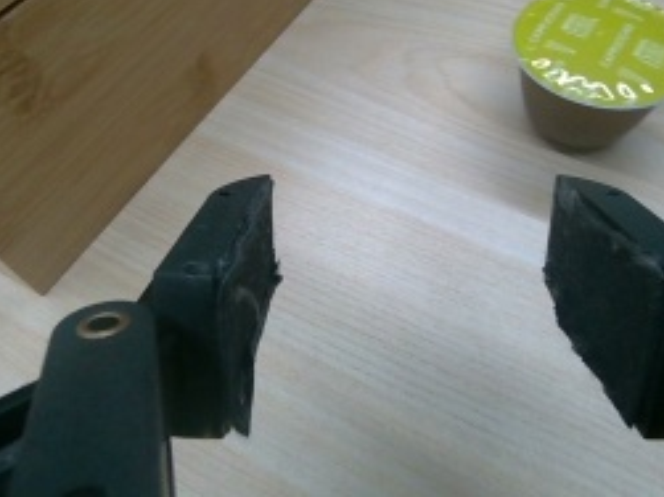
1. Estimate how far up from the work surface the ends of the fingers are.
Approx. 5.5 cm.
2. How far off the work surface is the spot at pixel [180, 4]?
Approx. 4.4 cm.
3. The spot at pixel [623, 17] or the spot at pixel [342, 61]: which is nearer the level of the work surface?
The spot at pixel [342, 61].
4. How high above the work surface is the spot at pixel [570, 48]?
Approx. 3.6 cm.
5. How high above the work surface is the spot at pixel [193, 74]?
Approx. 1.9 cm.
